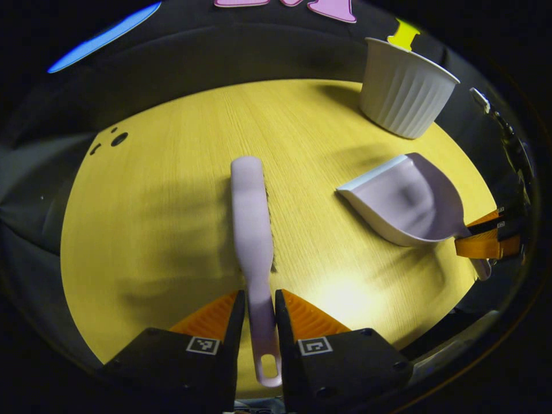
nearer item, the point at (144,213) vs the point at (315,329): point at (315,329)
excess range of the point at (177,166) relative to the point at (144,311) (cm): 9.0
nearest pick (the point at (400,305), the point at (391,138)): point at (400,305)
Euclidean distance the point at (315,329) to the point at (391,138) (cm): 37.8
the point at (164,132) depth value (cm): 26.5
